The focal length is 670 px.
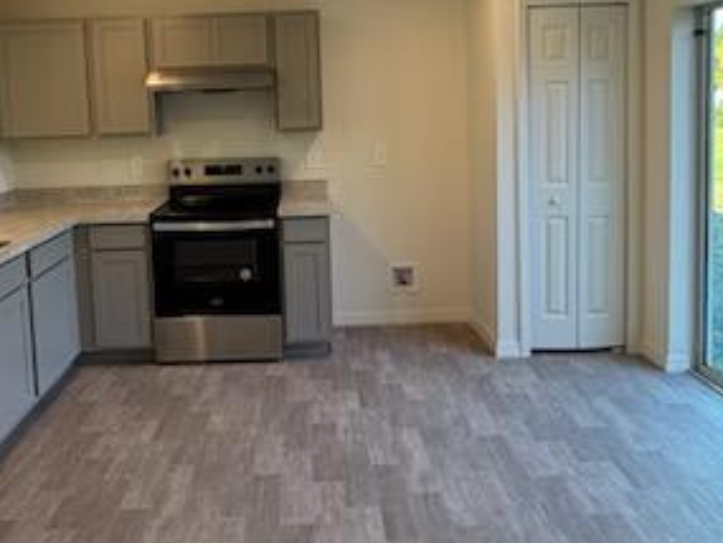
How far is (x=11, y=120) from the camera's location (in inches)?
158

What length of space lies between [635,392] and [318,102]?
2401 millimetres

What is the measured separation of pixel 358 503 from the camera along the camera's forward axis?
276cm

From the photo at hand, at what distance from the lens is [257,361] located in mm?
4155

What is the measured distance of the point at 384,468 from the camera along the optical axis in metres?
3.00

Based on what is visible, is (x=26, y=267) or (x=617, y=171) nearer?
(x=26, y=267)

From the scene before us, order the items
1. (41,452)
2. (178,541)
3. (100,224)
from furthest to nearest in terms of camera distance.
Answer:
(100,224) → (41,452) → (178,541)

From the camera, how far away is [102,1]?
406cm

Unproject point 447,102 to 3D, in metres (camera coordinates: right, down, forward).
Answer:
(0.57, -1.17, 4.48)

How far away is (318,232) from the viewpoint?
13.3 feet

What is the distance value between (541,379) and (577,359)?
1.32 feet

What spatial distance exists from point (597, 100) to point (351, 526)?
268 centimetres

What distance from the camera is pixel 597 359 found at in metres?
4.17

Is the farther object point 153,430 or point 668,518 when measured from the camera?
point 153,430

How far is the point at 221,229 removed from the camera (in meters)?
3.90

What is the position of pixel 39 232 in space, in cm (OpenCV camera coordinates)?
(-170, -22, 337)

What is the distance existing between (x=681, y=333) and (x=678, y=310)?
0.13 m

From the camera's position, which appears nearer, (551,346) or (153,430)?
(153,430)

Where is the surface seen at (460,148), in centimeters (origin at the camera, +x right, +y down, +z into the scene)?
(66, -87, 457)

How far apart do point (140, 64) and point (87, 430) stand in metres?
2.18

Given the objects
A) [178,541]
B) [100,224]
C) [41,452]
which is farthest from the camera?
[100,224]

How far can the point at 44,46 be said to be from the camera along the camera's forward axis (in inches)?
154

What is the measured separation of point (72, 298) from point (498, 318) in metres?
2.52
